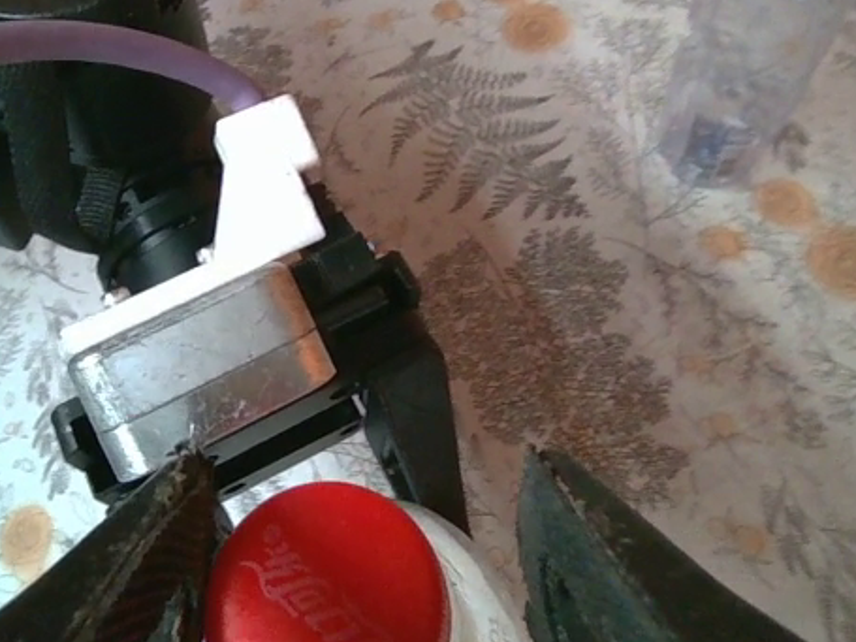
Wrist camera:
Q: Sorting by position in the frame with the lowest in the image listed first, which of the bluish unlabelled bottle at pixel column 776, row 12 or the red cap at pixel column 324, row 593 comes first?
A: The red cap.
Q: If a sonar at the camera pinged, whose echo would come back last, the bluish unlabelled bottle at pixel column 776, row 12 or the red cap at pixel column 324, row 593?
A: The bluish unlabelled bottle.
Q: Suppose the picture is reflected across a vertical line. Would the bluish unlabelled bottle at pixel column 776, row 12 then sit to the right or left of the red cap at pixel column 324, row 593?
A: Left.
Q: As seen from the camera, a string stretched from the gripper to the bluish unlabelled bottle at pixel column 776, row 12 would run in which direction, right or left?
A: Right.
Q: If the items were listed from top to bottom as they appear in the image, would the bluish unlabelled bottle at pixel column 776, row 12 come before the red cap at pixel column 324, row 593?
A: Yes.
